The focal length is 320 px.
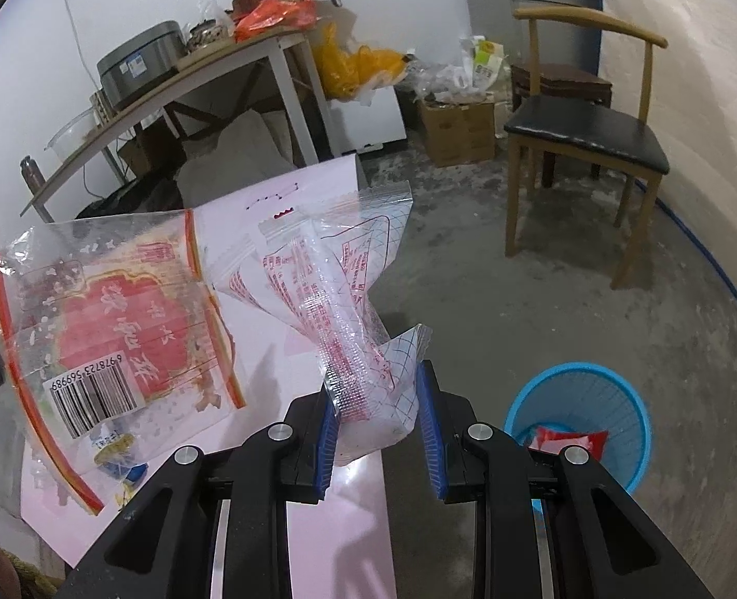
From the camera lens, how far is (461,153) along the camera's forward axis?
1.208 meters

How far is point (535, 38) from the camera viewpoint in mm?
563

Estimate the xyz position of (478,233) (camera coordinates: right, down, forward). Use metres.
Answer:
(0.343, -0.207, 0.943)

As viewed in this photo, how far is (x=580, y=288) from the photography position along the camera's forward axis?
2.382ft

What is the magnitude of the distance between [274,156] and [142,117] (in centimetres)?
68.1

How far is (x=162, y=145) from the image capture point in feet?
4.537

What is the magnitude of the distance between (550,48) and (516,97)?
0.393m

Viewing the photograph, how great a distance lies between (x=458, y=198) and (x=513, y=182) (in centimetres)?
41.6

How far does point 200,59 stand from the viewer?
1.662ft

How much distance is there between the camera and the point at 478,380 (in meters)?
0.652

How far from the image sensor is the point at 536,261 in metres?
0.822

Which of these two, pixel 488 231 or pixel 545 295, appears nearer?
pixel 545 295

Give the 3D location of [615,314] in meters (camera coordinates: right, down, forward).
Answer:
(0.639, 0.042, 0.648)

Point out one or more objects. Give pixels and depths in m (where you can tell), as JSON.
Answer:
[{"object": "black seat", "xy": [587, 129], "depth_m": 0.519}, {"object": "red wrapper", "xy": [572, 437], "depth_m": 0.446}, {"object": "round blue plastic waste basket", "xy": [629, 409], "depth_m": 0.352}, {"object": "barcode", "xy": [94, 395]}]

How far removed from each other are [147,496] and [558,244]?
40.67 inches

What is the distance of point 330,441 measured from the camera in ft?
0.271

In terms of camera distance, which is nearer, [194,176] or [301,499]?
[301,499]

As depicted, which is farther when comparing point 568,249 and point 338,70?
point 338,70
